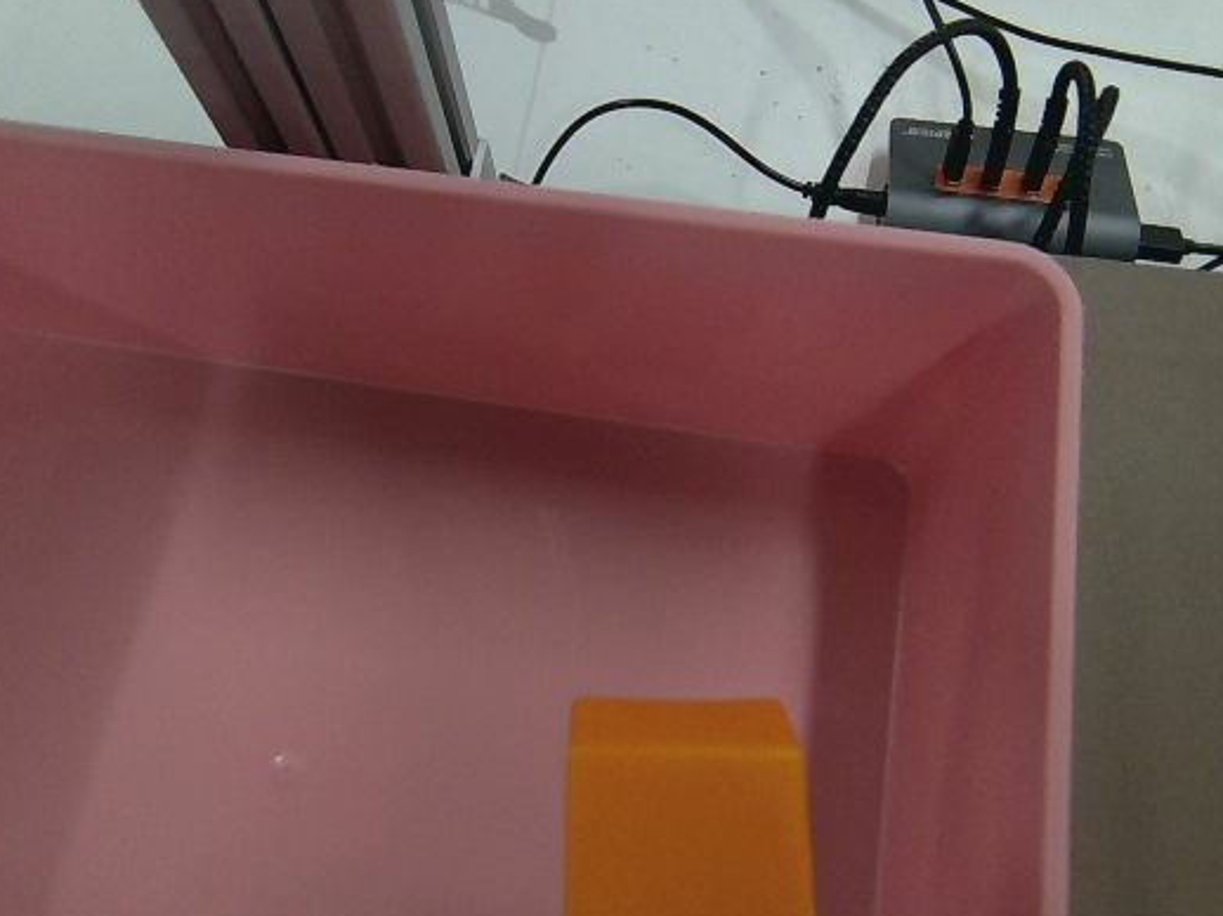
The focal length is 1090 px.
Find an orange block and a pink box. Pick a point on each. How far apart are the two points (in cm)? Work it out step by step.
Orange block: pixel (688, 841), depth ≈ 14.3 cm
Pink box: pixel (267, 478), depth ≈ 31.2 cm
Gap in the image plane ≈ 11.3 cm
Depth gap = 31.2 − 14.3 = 16.9 cm
Straight-line distance = √(gap in the image plane² + depth gap²) = √(11.3² + 16.9²) = 20.3 cm
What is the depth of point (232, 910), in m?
0.270
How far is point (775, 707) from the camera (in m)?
0.157
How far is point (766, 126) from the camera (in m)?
0.475
